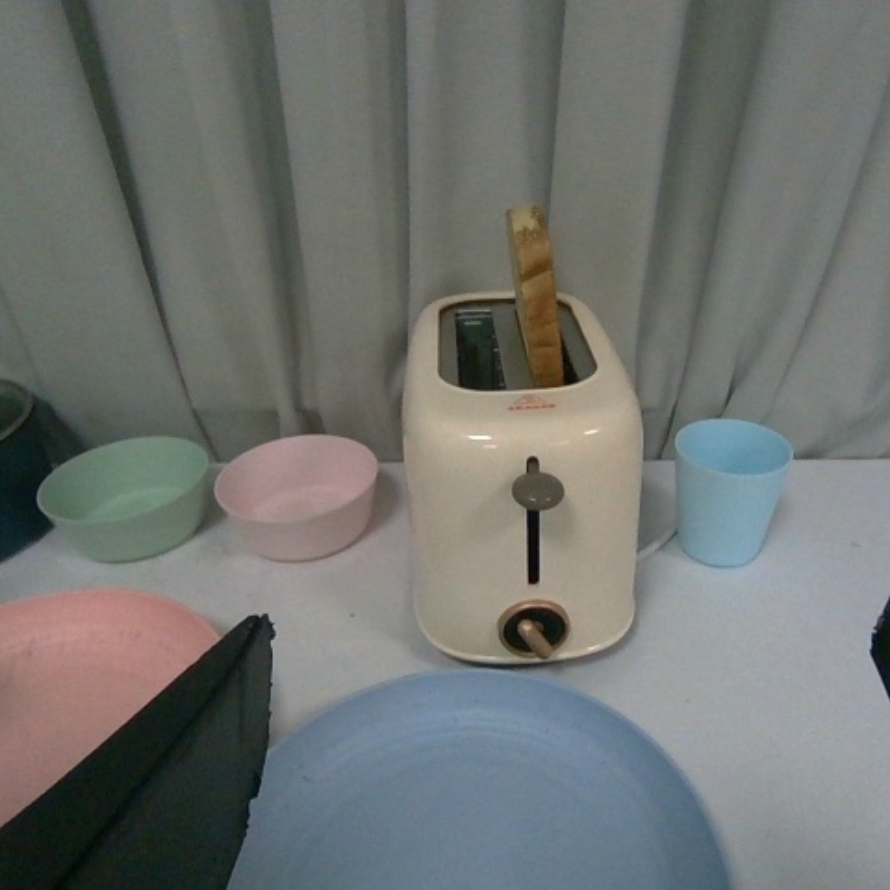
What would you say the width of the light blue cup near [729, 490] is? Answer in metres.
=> approximately 0.065 metres
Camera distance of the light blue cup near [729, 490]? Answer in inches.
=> approximately 18.4 inches
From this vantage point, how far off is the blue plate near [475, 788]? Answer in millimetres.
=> approximately 358 millimetres
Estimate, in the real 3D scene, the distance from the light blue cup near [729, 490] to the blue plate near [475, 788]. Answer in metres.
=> approximately 0.238 metres
